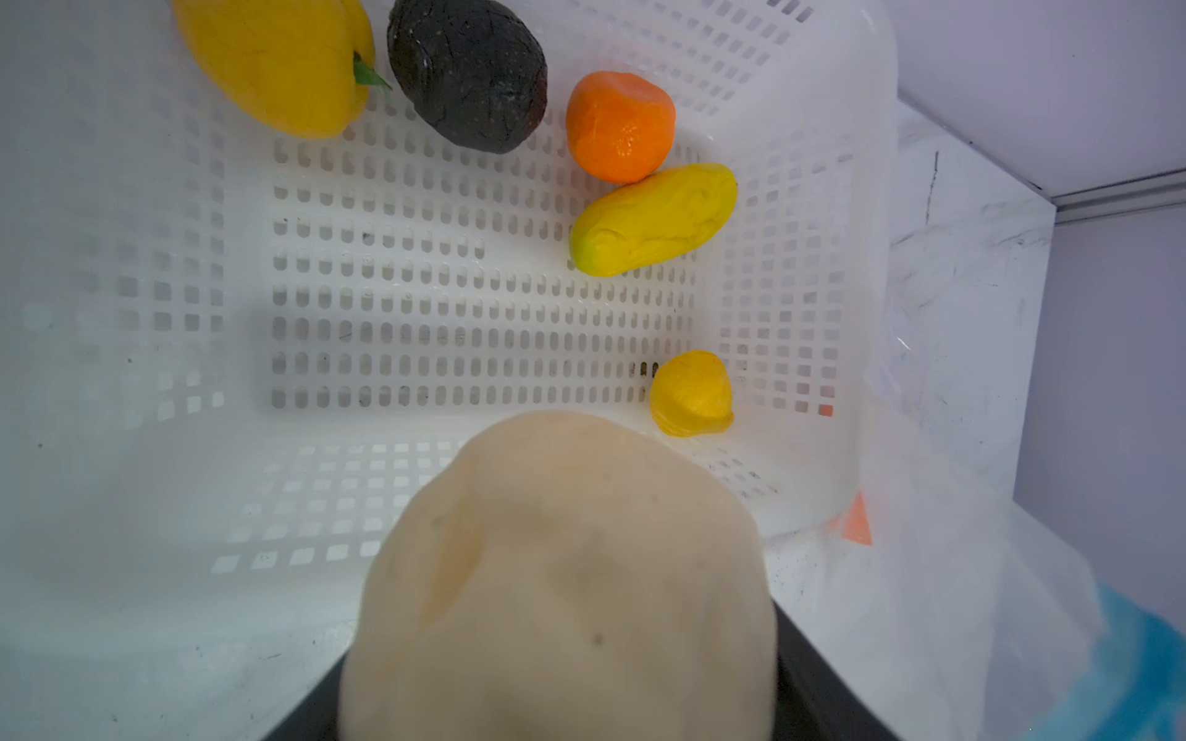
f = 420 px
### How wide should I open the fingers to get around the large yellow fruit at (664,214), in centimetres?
4.4 centimetres

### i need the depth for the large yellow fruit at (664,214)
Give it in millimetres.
232 millimetres

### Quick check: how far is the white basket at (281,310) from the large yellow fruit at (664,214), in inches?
8.0 inches

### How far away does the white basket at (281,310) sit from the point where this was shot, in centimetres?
20.6 centimetres

